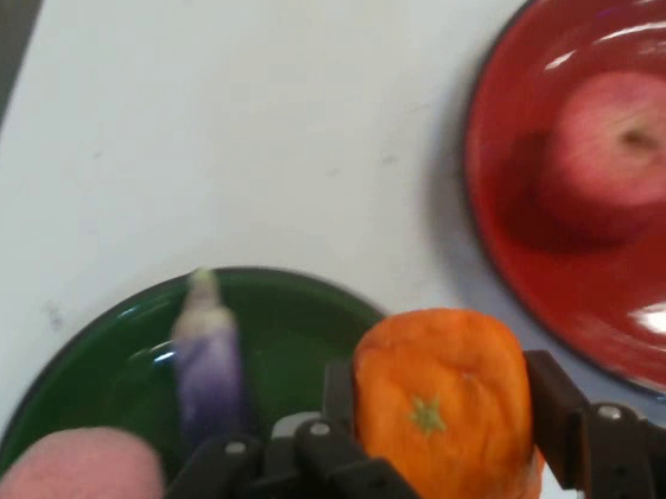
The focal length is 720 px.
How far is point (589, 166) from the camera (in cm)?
31.9
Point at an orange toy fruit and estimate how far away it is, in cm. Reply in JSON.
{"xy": [445, 406], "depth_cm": 16.0}
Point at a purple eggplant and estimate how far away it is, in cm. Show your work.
Position in the image: (208, 366)
Endpoints: (174, 362), (240, 353)
Apparent size = sqrt((240 - 174)^2 + (362 - 353)^2) = 67 px
Actual size ≈ 3.0 cm
Distance from the camera = focal length * actual size / apparent size = 720 * 3.0 / 67 = 32.2 cm
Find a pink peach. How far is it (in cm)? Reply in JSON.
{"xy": [71, 493], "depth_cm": 29.0}
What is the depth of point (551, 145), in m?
0.332
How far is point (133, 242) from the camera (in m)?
0.377
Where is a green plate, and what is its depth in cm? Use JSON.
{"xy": [295, 315], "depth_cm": 35.0}
